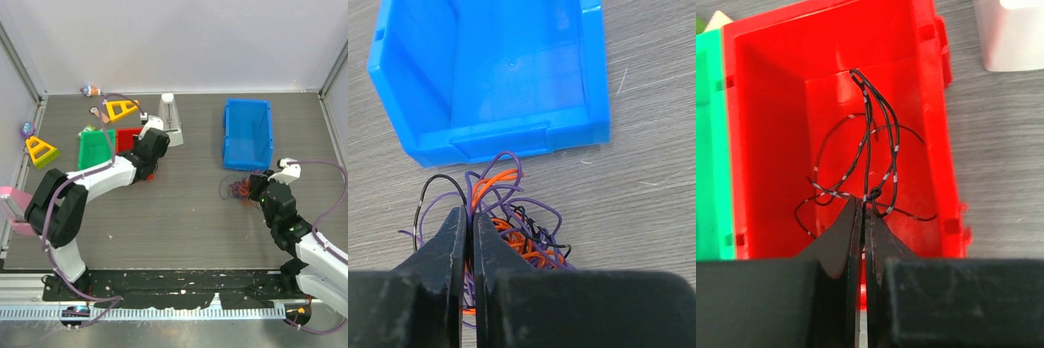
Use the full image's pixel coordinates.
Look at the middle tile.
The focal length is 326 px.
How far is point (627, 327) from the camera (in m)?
0.031
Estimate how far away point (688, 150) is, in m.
0.234
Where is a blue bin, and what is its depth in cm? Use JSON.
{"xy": [494, 75], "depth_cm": 32.2}
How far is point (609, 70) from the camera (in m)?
0.282
